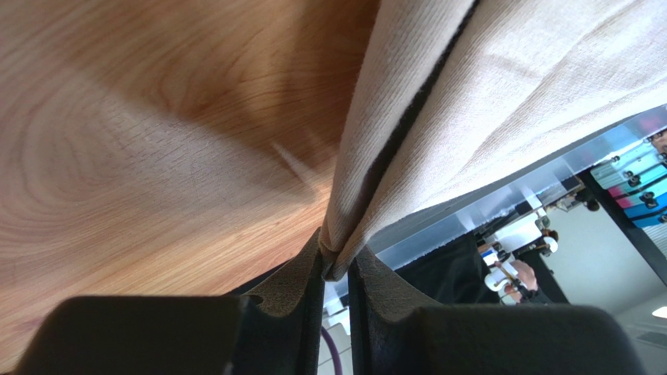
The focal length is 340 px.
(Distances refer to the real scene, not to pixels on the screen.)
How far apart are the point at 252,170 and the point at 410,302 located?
0.061 m

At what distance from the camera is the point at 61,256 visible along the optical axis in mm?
100

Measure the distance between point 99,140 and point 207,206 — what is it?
0.048 meters

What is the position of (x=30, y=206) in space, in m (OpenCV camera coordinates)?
(-0.067, 0.004, 0.076)

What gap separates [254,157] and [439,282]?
908 mm

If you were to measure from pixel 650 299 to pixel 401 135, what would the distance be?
431.7 centimetres

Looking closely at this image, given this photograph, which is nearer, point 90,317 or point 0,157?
point 90,317

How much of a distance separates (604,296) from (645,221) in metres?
0.824

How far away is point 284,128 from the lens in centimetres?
9.3

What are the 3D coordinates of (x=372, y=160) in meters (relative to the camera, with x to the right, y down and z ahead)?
(0.009, -0.007, 0.081)

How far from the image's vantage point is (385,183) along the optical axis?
0.086m

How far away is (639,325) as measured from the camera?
305.2 centimetres

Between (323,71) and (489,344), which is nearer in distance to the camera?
(489,344)

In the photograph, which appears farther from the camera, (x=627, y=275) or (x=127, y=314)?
(x=627, y=275)

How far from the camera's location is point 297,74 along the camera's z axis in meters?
0.077

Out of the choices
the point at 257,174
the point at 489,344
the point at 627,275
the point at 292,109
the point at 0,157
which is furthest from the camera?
the point at 627,275

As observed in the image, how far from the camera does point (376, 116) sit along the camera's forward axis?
7.0 centimetres

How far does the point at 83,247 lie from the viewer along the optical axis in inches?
3.99

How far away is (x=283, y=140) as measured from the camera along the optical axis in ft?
0.322

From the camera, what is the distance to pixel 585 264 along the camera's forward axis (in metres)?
3.293

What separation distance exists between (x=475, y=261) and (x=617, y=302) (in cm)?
330.2

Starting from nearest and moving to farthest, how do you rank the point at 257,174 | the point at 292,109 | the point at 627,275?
the point at 292,109 < the point at 257,174 < the point at 627,275

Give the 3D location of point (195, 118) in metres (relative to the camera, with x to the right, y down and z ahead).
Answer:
(-0.030, -0.015, 0.075)
